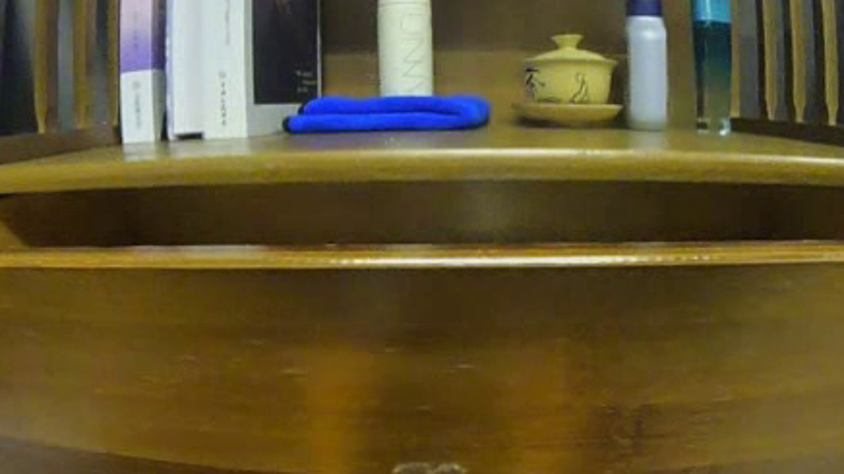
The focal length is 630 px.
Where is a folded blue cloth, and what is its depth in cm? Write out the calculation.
Pixel: (388, 115)
Endpoints: (293, 115), (488, 112)
Size in pixels = sqrt((488 - 293)^2 + (115 - 112)^2) = 195 px
Actual size: about 14.0 cm
Depth = focal length * actual size / size in pixels = 630 * 14.0 / 195 = 45.2 cm
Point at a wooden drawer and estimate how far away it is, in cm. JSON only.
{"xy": [440, 380], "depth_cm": 12.9}
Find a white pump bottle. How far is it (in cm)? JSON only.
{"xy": [401, 14], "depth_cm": 45.7}
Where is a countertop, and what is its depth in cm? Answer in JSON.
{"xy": [829, 165], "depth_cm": 23.8}
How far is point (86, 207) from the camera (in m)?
0.320
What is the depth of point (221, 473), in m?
0.139
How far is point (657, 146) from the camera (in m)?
0.284
